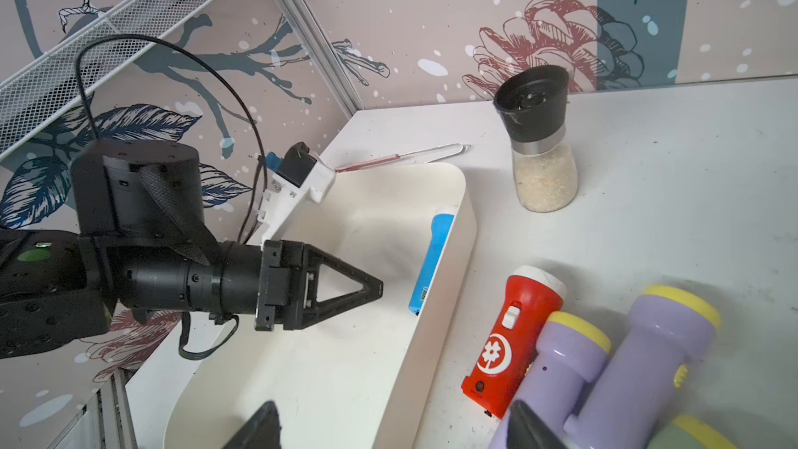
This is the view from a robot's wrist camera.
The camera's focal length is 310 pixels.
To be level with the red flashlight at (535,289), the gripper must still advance 6.0 in.
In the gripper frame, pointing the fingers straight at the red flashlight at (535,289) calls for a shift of 4.6 in right and 2.4 in down.
